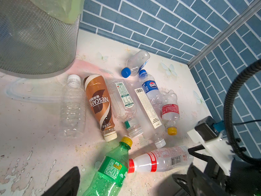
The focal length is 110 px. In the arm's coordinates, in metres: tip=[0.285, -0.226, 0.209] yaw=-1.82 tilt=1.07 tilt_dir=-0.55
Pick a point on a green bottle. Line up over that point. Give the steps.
Green bottle: at (111, 169)
Going straight down, the gripper lands at: (89, 174)
Gap right in the picture: about 0.028 m
Gap up in the picture: about 0.006 m
Picture right, in the arm's axes = (cos(yaw), sin(yaw)) = (cos(-1.82), sin(-1.82)) = (-0.247, -0.969)
Picture up, in the arm's axes = (-sin(yaw), cos(yaw)) = (0.969, -0.247)
Move = gap right * picture right + gap up * picture up = 0.028 * (-0.247, -0.969) + 0.006 * (0.969, -0.247) = (-0.001, -0.029) m
New position = tip + move = (0.285, -0.226) + (-0.001, -0.029) = (0.284, -0.255) m
Length of the move = sqrt((-0.001)^2 + (-0.029)^2) = 0.029 m
Lined up before the move (within 0.02 m)? 0.029 >= 0.02, so no
